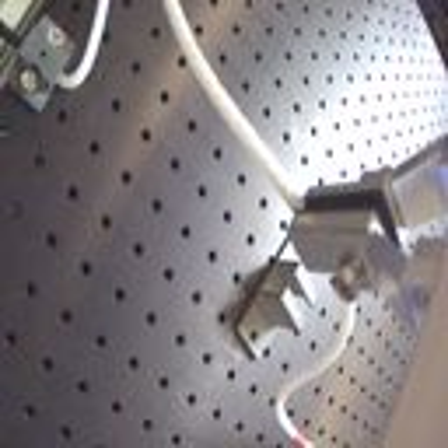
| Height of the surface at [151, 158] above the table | 0 mm |
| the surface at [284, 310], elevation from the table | 24 mm |
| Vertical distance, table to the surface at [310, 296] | 26 mm |
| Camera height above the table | 222 mm |
